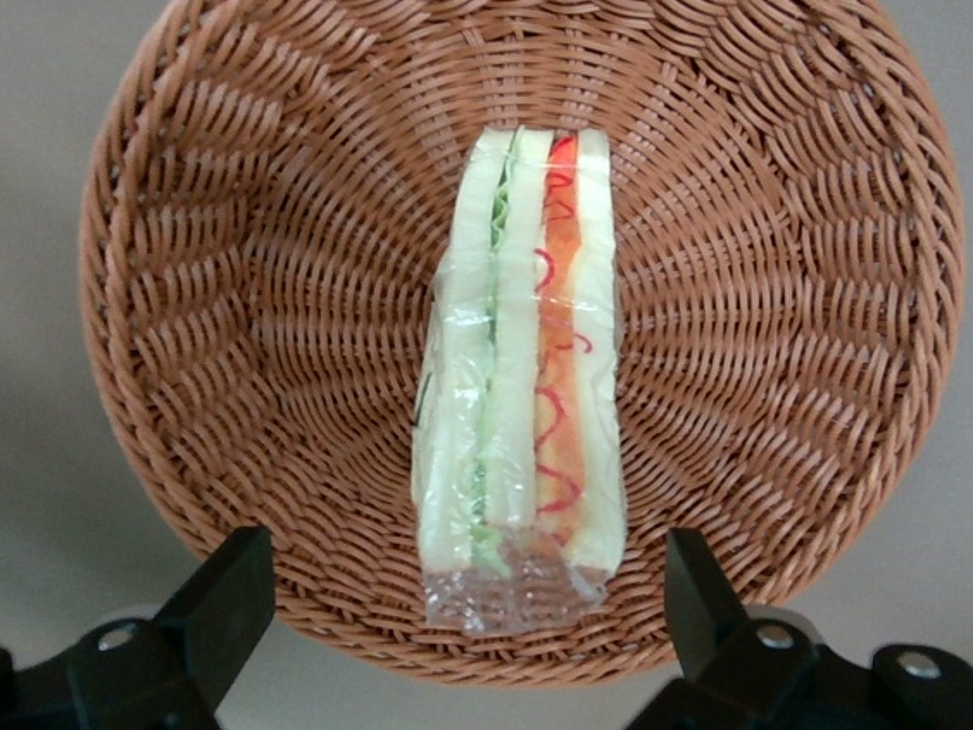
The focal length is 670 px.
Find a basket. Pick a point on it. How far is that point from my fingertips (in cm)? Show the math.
Where the fingertips would meet: pixel (474, 539), depth ≈ 16.3 cm
Basket: pixel (302, 104), depth ≈ 24.1 cm
Forward = object depth - fingertip depth = 24.1 - 16.3 = 7.8 cm
Right of the fingertips ≈ -6.8 cm
Down from the fingertips ≈ -13.2 cm
Distance = √(forward² + right² + down²) = √(7.8² + (-6.8)² + (-13.2)²) = 16.8 cm
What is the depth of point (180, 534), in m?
0.245
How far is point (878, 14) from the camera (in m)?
0.198
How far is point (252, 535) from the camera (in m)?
0.140
